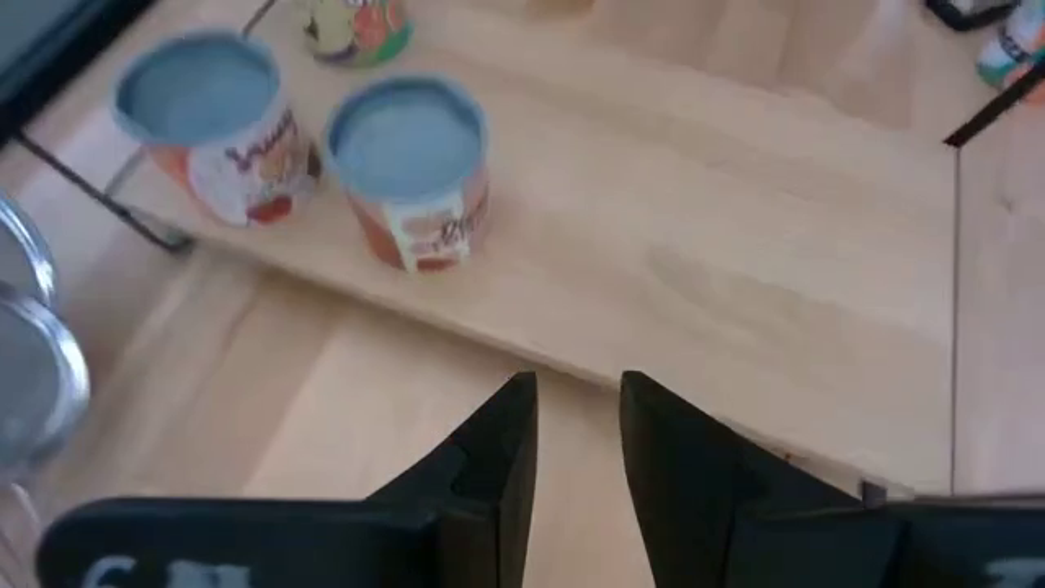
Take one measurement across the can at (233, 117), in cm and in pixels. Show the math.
True size ≈ 6.0 cm
Edge pixels: (171, 177), (278, 75)
Size in pixels = √((278 - 171)² + (177 - 75)²) = 148 px
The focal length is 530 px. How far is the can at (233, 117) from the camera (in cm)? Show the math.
Depth = focal length × true size / size in pixels = 530 × 6.0 / 148 = 21.5 cm
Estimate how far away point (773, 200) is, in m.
0.271
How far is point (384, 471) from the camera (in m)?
0.246
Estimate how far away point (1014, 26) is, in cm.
36.1
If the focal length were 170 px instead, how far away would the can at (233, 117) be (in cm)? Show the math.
Depth = focal length × true size / size in pixels = 170 × 6.0 / 148 = 6.9 cm
